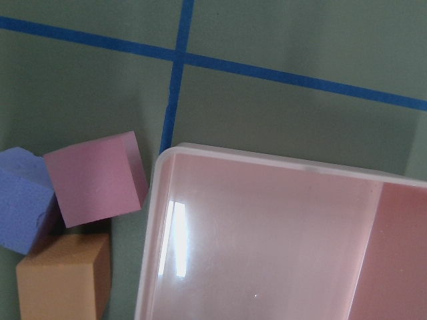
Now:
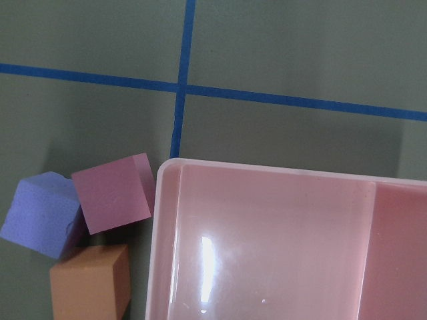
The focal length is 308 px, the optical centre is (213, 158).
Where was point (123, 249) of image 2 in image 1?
[104, 240]
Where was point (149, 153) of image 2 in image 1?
[138, 132]
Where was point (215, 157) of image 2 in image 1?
[213, 140]
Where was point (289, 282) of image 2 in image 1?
[284, 277]
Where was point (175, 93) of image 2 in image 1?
[171, 62]
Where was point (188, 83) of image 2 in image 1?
[188, 50]
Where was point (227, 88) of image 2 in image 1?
[233, 61]
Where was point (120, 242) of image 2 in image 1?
[100, 231]
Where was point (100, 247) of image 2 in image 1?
[77, 236]
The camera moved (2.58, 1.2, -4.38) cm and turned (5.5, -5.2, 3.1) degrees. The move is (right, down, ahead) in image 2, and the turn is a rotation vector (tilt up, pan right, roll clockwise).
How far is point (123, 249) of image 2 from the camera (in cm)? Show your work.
In image 1: (104, 240)
Lens distortion: small
With the camera's turn undone = (104, 240) rotated by (-5.5, 5.2, -3.1) degrees = (137, 275)
Disparity in y = 275 - 249 = 26 px
Pixels from centre = 275 - 158 = 117 px
Depth = (focal length * move down - pixels from centre * move ahead) / disparity = (308 * 1.2 - 117 * (-4.38)) / 26 = (369.6 - (-512.46)) / 26 = 882.06 / 26 = 33.9 cm
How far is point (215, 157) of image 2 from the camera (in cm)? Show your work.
In image 1: (213, 140)
Lens distortion: small
With the camera's turn undone = (213, 140) rotated by (-5.5, 5.2, -3.1) degrees = (241, 169)
Disparity in x = 241 - 215 = 26 px
Pixels from centre = 241 - 213 = 28 px
Depth = (focal length * move right - pixels from centre * move ahead) / disparity = (308 * 2.58 - 28 * (-4.38)) / 26 = (794.64 - (-122.64)) / 26 = 917.28 / 26 = 35.3 cm
